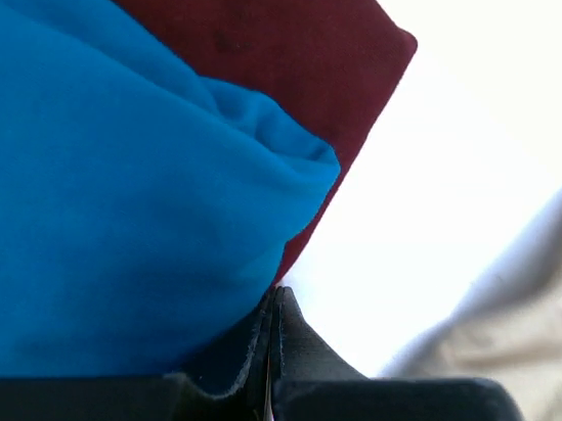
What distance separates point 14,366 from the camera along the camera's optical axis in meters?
0.123

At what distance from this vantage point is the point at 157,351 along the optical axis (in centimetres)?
12.7

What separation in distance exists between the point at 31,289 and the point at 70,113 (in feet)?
0.173

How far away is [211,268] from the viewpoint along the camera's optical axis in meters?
0.123

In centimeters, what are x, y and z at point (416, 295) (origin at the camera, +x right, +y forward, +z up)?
(5.7, 16.5, -3.6)

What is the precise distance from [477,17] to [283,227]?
0.368 feet

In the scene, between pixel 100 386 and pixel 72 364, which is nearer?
pixel 100 386

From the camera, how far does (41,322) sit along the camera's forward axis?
12.0 cm

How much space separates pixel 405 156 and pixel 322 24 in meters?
0.058

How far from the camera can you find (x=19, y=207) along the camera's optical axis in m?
0.117

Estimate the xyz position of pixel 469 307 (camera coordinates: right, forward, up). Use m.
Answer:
(0.083, 0.170, -0.043)

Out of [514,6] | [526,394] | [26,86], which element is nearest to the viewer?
[26,86]

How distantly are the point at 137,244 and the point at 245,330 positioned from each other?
43 millimetres

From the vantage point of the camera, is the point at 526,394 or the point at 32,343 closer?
the point at 32,343

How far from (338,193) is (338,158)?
1.7 centimetres

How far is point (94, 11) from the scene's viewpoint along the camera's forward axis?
11.5 cm

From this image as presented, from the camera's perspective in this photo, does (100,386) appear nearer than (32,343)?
Yes

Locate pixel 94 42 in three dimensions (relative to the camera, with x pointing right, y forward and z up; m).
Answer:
(-0.053, 0.117, 0.048)

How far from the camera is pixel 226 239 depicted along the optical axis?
4.80 inches

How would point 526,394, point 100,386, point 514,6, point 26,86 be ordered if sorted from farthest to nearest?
point 526,394
point 514,6
point 26,86
point 100,386

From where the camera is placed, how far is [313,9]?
130mm

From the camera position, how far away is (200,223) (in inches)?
4.74

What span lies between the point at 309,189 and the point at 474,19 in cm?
9.6
